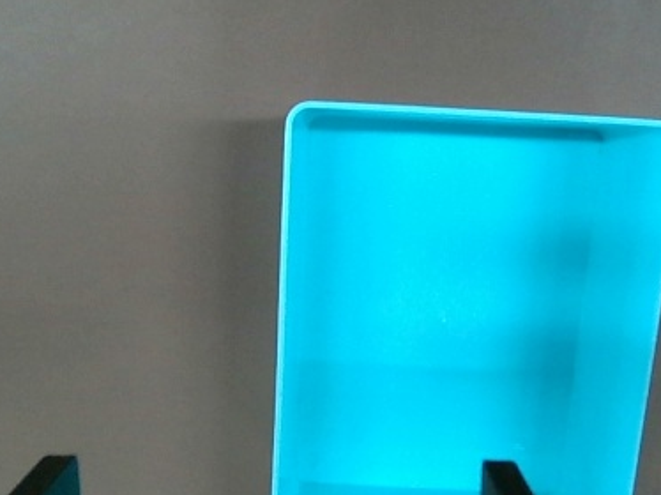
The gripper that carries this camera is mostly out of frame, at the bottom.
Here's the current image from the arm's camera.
How far left/right must the TCP travel to sit in line with the turquoise bin at <474, 257>? A rough figure will do.
=> right 12 centimeters
Along the gripper's pointing direction, how far is the fingertip plane from the turquoise bin at <474, 257>? A rough figure will do.
=> 35 centimeters
